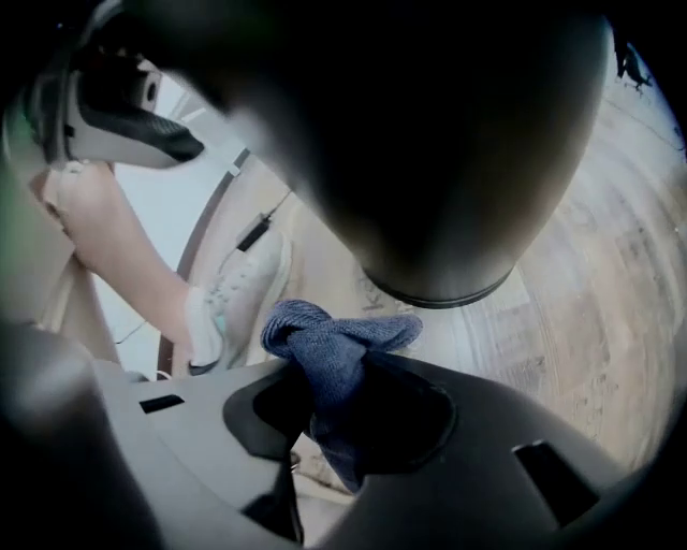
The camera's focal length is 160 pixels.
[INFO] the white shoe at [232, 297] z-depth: 8.5 in
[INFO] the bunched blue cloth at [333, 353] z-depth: 2.9 in
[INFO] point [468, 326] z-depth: 5.6 in
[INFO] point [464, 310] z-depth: 5.9 in
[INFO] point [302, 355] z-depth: 2.9 in
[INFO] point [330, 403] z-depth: 2.9 in
